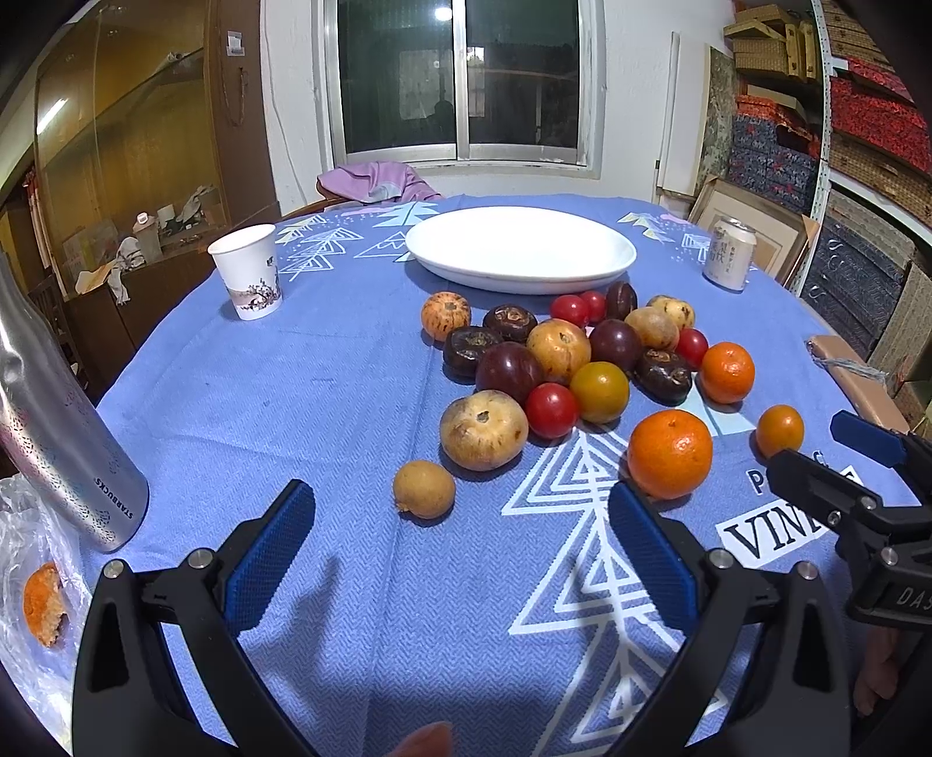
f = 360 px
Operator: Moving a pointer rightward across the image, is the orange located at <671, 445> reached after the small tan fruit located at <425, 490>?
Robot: Yes
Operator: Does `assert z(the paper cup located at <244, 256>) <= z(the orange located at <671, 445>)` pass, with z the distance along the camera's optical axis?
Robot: No
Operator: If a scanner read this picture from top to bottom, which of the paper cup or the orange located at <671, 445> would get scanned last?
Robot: The orange
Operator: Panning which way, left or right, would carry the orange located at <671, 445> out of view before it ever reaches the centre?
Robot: Left
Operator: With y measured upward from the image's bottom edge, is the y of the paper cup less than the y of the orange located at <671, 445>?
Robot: No
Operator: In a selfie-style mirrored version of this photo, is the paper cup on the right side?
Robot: Yes
